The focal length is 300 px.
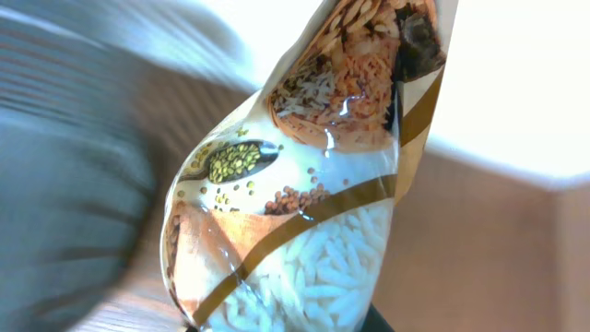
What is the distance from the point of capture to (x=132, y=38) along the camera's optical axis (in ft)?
1.47

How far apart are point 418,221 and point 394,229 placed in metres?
0.05

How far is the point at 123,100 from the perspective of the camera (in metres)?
0.46

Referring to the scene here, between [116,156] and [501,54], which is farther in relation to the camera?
[116,156]

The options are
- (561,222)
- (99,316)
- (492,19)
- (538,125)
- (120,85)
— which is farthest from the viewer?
(561,222)

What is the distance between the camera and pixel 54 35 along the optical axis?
0.45 m

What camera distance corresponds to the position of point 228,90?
499 mm

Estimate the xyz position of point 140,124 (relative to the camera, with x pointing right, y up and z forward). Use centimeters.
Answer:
(-23.2, 6.2, 45.6)

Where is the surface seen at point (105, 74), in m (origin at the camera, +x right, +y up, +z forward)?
(-0.290, 0.140, 0.461)

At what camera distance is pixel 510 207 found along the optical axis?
1.730ft

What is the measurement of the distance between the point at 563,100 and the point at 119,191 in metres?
0.57

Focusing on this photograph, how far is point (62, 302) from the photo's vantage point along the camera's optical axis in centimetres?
35.4

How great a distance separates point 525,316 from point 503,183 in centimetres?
22.0

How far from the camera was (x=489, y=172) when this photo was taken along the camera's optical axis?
0.54 metres

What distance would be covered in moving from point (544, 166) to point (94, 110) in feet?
2.35

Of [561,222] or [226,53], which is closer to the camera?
[226,53]

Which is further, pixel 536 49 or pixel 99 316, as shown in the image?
pixel 99 316

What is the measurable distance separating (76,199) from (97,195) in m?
0.03

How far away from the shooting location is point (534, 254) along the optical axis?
50.8 centimetres

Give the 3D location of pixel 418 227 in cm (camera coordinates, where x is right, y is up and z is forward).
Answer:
(20.5, -10.2, 48.5)

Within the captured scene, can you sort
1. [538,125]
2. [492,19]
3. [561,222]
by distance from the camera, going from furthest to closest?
1. [561,222]
2. [538,125]
3. [492,19]

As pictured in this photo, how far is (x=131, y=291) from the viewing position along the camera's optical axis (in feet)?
1.27

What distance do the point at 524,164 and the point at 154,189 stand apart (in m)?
0.61
